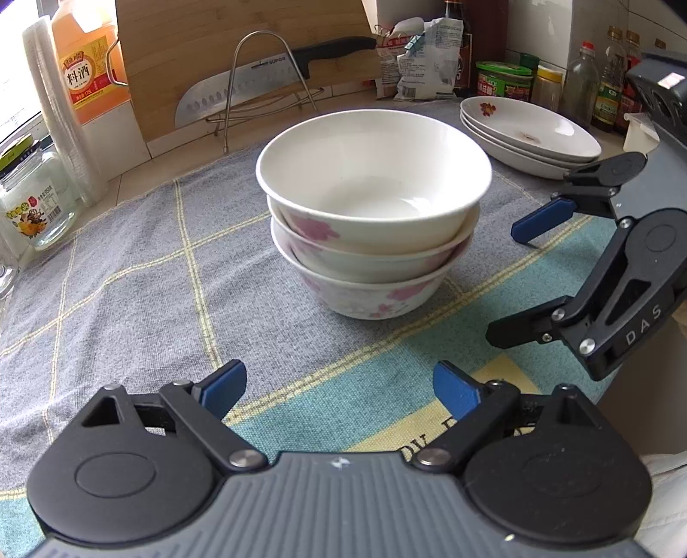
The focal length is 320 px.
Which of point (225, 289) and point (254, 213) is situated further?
point (254, 213)

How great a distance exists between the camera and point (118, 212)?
11.73 inches

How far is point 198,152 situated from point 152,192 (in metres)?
0.11

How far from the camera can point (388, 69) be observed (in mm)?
431

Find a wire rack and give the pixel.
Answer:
[266, 86]

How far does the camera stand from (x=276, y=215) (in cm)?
13.5

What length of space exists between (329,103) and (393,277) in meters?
0.45

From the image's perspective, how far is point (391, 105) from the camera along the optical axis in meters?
0.44

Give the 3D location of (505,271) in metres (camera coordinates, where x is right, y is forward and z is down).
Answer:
(0.115, 0.202, -0.012)

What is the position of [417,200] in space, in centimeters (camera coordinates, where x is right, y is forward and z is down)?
(4.6, 18.5, -5.4)

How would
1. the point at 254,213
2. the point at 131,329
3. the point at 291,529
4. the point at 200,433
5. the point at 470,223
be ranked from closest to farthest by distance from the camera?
the point at 291,529
the point at 200,433
the point at 470,223
the point at 131,329
the point at 254,213

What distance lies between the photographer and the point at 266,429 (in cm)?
14.7

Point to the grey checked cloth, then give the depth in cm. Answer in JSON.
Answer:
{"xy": [129, 266], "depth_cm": 23.1}

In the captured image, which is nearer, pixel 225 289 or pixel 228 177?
pixel 225 289

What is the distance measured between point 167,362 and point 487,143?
33.9 centimetres

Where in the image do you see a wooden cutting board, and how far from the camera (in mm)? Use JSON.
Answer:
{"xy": [215, 52], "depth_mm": 297}

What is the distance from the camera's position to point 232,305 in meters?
0.20

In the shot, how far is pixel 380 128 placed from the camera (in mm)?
175

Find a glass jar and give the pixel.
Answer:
(34, 202)

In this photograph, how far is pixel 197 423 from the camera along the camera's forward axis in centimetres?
7.2

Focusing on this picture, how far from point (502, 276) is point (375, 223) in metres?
0.14
